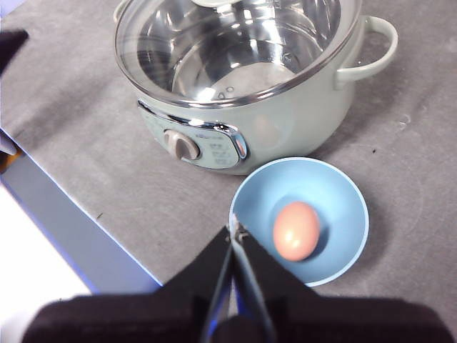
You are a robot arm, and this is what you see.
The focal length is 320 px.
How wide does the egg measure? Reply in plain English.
Probably around 43 mm.

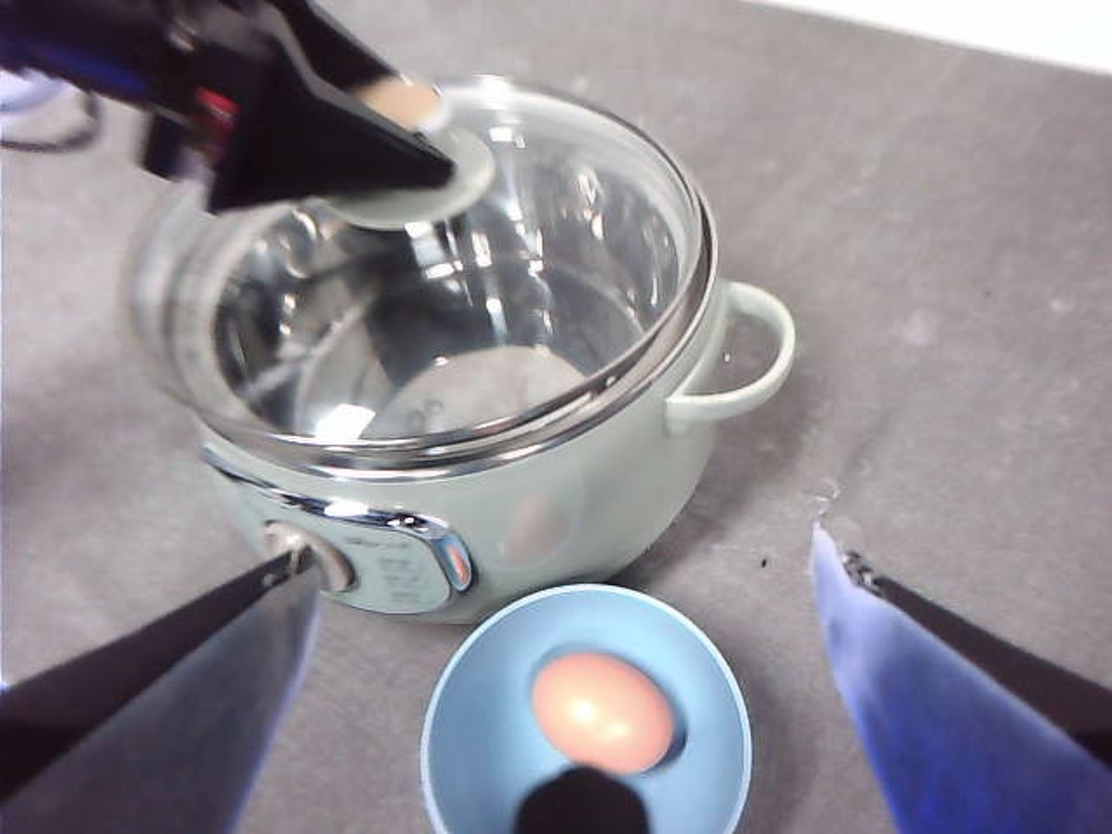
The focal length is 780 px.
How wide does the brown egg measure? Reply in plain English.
Probably around 61 mm.

